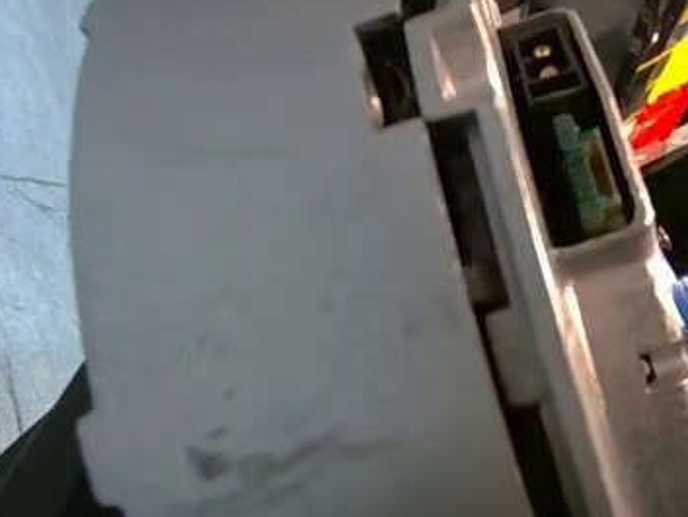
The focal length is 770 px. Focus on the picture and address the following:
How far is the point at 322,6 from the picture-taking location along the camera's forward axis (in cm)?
6.3

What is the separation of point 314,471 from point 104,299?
0.070 feet

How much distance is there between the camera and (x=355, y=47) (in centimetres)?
6.1

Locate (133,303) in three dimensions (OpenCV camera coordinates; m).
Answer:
(-0.016, 0.003, 0.061)

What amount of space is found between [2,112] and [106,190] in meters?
0.222

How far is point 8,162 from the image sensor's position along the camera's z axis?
0.814 ft

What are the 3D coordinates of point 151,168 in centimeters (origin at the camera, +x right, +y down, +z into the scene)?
(-1.5, -0.7, 6.2)

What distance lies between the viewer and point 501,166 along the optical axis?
0.191ft

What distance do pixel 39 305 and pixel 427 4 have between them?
18.6 cm

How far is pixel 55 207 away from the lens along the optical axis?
26.4cm

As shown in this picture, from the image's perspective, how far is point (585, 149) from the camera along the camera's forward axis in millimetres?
69

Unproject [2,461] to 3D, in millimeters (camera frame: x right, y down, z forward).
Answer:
(-31, 18, 73)

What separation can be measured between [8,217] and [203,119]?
0.189 m

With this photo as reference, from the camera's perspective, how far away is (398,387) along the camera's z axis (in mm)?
56

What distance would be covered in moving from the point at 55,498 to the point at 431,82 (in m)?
0.046

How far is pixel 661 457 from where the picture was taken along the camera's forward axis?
6.1 centimetres

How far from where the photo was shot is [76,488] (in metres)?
0.068

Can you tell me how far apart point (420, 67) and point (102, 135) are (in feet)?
0.086
